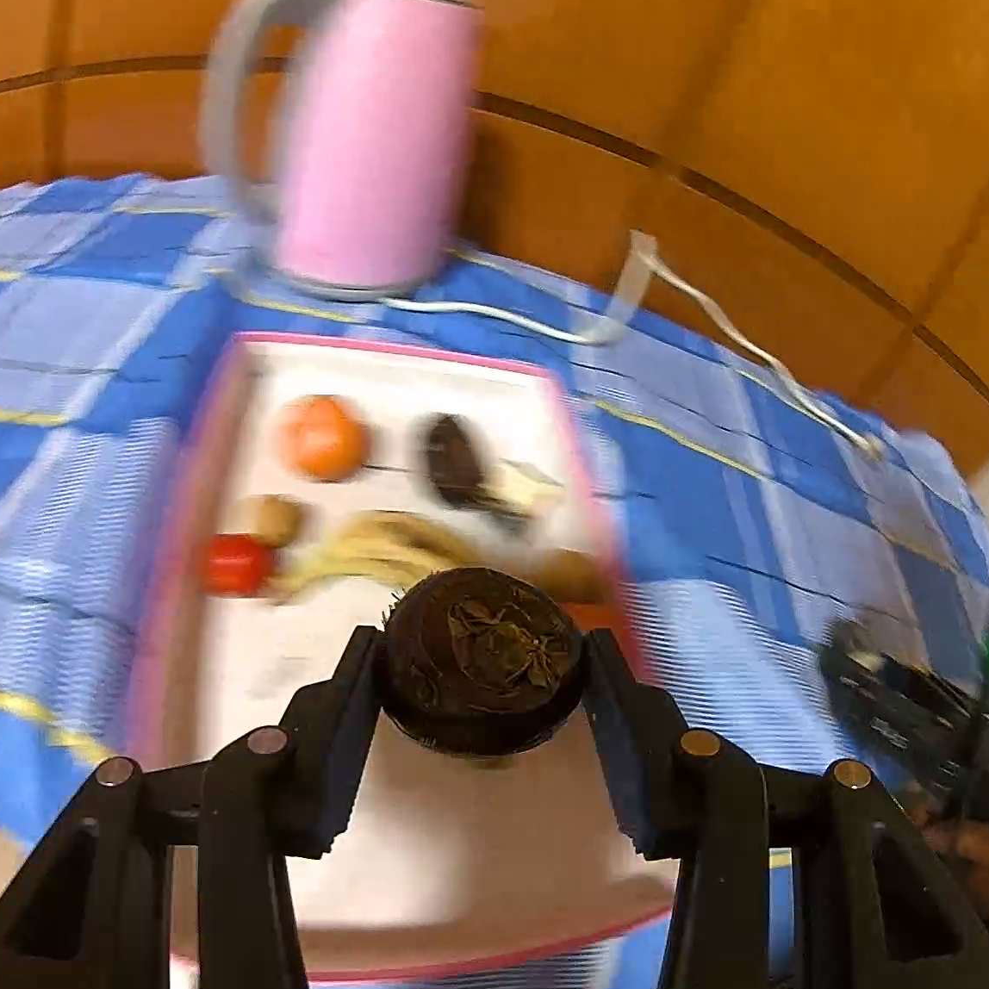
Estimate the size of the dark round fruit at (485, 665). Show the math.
Real size ≈ 4.4 cm
Edges: (381, 636), (580, 693)
Size in pixels = √((580 - 381)² + (693 - 636)²) = 207 px
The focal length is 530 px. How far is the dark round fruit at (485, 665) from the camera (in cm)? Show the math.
Distance from the camera = focal length · real size / size in pixels = 530 · 4.4 / 207 = 11.3 cm
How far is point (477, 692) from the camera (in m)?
0.10
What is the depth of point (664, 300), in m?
0.53
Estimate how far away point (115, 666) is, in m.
0.15
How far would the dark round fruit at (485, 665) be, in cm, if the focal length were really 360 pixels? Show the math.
Distance from the camera = focal length · real size / size in pixels = 360 · 4.4 / 207 = 7.7 cm
